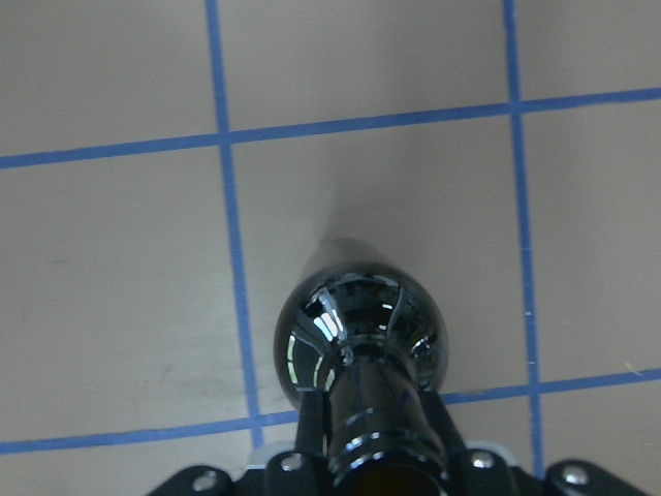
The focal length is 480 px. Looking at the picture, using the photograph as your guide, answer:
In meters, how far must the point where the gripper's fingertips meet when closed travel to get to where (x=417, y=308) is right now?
0.05

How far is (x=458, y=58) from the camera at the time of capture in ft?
1.30

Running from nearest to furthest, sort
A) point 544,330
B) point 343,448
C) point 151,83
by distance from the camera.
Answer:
point 343,448 → point 151,83 → point 544,330

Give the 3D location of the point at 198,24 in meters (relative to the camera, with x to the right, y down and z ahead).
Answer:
(-0.111, -0.181, 0.388)

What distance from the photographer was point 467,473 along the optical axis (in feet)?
0.36

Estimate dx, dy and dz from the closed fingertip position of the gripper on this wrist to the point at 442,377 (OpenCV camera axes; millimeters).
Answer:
(31, -6, 32)

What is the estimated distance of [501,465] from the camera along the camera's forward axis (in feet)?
0.37

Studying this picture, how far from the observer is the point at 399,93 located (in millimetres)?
396

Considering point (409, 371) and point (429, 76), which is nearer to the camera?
point (409, 371)

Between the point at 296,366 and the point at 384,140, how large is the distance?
0.874ft

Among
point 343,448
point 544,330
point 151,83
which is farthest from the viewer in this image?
point 544,330

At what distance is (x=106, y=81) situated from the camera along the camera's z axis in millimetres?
389

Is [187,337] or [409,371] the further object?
[187,337]

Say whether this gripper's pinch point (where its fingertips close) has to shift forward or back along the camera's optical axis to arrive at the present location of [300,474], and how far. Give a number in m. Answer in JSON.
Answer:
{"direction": "back", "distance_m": 0.051}

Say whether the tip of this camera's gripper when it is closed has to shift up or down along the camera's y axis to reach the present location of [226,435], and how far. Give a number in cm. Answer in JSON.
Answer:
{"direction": "down", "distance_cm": 10.5}

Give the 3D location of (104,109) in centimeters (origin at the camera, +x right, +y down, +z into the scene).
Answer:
(-18.8, -11.3, 39.0)

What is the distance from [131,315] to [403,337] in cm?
30.4

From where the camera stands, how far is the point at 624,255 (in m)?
0.41

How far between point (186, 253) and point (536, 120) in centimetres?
31.5

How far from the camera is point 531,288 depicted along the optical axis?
0.41 metres

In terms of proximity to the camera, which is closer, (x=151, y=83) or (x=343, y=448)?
(x=343, y=448)

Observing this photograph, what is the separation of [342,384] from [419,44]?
0.33 meters

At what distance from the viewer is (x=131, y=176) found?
395 mm

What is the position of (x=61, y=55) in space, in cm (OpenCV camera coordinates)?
(-22.2, -15.6, 38.6)

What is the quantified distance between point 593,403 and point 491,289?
0.14 metres

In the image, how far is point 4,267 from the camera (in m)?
0.40

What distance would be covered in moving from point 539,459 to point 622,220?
0.22 m
